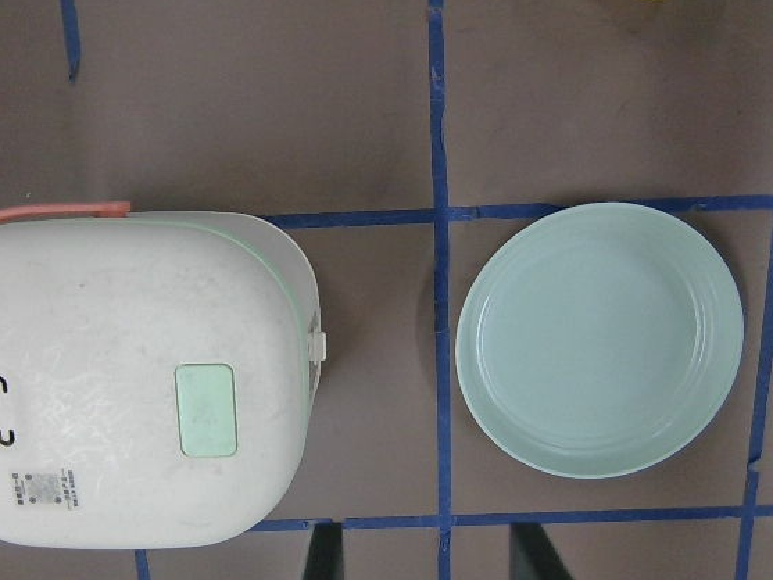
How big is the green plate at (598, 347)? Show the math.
True size ≈ 20.2 cm
Edge pixels: (496, 444), (702, 237)
Size in pixels = sqrt((702 - 496)^2 + (444 - 237)^2) = 292 px
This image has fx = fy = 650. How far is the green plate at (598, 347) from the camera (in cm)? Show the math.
Distance from the camera = focal length * true size / size in pixels = 650 * 20.2 / 292 = 45.0 cm
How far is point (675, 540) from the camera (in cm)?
51.3
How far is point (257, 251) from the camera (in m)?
0.315
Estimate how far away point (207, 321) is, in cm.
28.7
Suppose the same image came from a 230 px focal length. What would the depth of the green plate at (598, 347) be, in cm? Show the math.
Distance from the camera = focal length * true size / size in pixels = 230 * 20.2 / 292 = 15.9 cm
